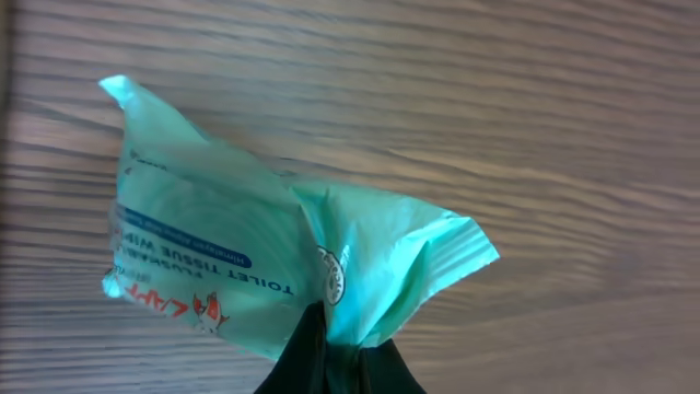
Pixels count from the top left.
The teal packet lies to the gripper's left.
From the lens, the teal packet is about 13 cm away.
